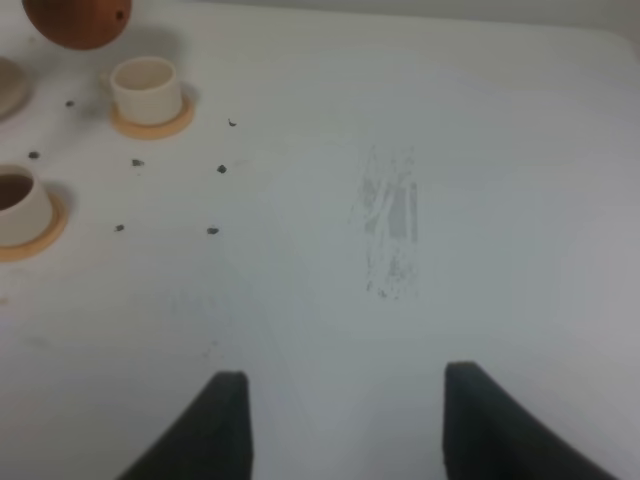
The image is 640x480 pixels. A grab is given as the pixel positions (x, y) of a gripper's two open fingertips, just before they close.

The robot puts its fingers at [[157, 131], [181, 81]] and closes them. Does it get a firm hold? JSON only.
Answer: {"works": true}

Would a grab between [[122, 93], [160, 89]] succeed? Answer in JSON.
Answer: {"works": false, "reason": "too_narrow"}

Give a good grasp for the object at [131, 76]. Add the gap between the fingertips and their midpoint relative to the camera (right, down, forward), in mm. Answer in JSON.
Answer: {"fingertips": [[99, 111], [194, 95]], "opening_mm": 82, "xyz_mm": [-148, -123, 531]}

